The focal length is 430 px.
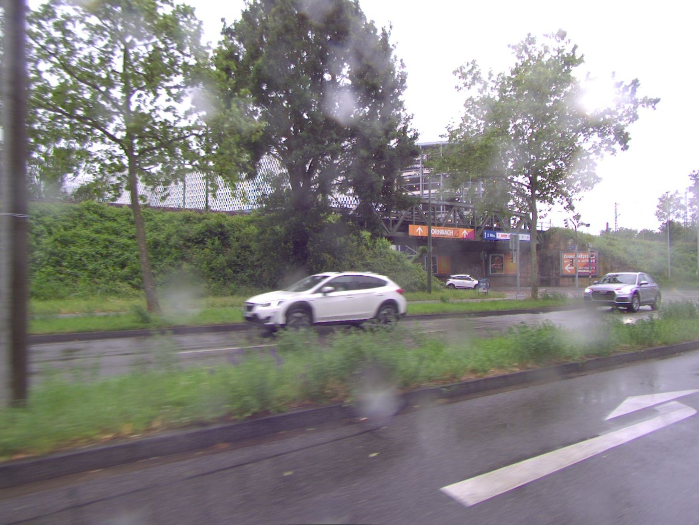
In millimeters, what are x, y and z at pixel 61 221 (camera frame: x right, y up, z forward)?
(-17048, 2343, 24853)

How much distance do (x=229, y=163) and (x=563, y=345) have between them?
394 inches

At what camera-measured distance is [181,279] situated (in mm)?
23953

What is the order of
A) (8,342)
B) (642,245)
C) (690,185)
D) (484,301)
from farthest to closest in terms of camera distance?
(690,185), (642,245), (484,301), (8,342)

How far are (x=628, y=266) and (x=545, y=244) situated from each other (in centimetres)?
884

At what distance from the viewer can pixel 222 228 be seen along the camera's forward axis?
2921 centimetres

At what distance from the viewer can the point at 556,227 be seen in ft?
174

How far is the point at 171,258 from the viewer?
2510 cm

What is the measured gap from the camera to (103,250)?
78.1 ft

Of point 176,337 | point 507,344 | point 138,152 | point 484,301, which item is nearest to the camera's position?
point 507,344

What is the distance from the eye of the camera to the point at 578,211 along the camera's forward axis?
2413 centimetres

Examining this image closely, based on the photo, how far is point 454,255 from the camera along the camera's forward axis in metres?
57.4

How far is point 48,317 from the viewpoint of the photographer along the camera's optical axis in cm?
1105

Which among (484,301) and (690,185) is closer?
(484,301)

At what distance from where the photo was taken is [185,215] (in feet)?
98.4

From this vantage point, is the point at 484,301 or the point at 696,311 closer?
the point at 696,311

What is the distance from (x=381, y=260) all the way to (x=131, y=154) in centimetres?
2233

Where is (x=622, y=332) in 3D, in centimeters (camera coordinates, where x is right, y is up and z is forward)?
(496, -122, 800)

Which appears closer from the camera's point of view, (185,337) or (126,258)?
(185,337)

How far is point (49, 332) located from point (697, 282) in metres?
59.2

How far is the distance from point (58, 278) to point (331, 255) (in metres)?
16.5

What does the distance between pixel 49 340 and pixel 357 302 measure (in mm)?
7195

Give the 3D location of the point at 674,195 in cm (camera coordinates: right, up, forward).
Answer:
(4325, 852, 5899)
